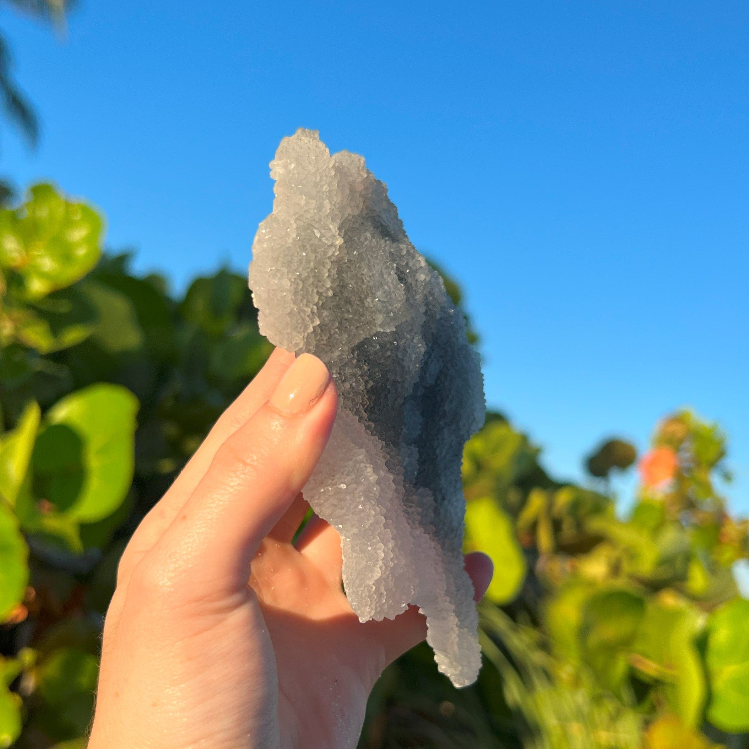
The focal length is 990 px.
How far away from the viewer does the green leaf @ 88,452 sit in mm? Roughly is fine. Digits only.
787

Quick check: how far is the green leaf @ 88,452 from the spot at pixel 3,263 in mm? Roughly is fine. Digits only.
180

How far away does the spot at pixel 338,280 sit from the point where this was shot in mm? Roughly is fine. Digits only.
540

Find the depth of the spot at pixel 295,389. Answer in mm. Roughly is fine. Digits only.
499

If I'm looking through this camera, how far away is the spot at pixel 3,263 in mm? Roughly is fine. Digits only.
828

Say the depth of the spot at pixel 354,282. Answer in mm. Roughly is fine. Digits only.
544

